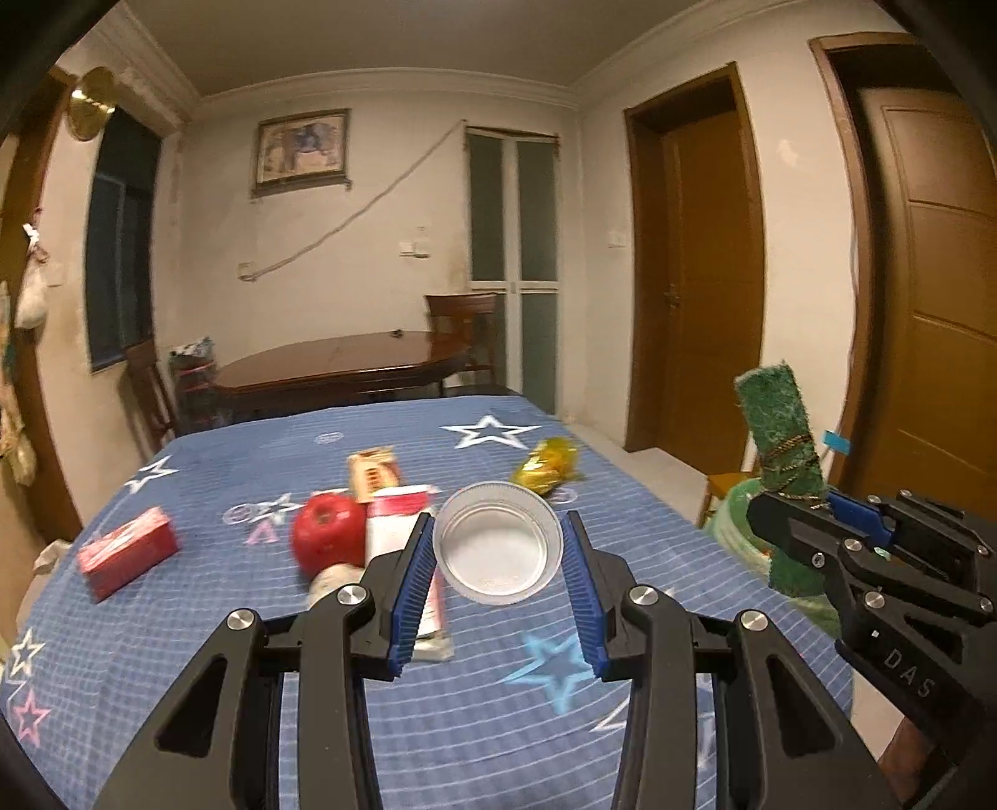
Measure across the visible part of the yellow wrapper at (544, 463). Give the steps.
Physical span ≈ 4.9 cm
Opposite edges: (531, 452), (564, 480)
Apparent span = sqrt((564 - 531)^2 + (480 - 452)^2) = 43 px
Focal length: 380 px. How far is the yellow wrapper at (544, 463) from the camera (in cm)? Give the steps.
Distance = focal length * physical span / apparent span = 380 * 4.9 / 43 = 43.3 cm
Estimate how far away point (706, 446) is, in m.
1.84
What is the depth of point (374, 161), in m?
1.79
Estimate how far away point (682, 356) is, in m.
1.93
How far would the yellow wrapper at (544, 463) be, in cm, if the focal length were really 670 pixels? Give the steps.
Distance = focal length * physical span / apparent span = 670 * 4.9 / 43 = 76.3 cm
